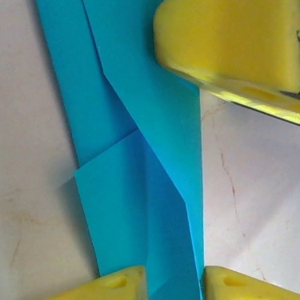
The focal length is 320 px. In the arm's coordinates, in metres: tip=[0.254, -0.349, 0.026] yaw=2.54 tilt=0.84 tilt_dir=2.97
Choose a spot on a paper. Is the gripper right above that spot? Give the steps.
Paper: at (144, 181)
Going straight down, the gripper lands at: (172, 281)
Gap right in the image ≈ -0.006 m
Gap up in the image ≈ 0.030 m
Image right, in the arm's axes = (cos(yaw), sin(yaw)) = (cos(2.54), sin(2.54)) = (-0.824, 0.566)
Image up, in the arm's axes = (-sin(yaw), cos(yaw)) = (-0.566, -0.824)
Move = gap right * image right + gap up * image up = -0.006 * (-0.824, 0.566) + 0.030 * (-0.566, -0.824) = (-0.012, -0.028) m
Goal = tip + move = (0.254, -0.349) + (-0.012, -0.028) = (0.242, -0.377) m
Distance to move = sqrt((-0.012)^2 + (-0.028)^2) = 0.030 m
Lined up (within 0.02 m)? 0.030 >= 0.02, so no
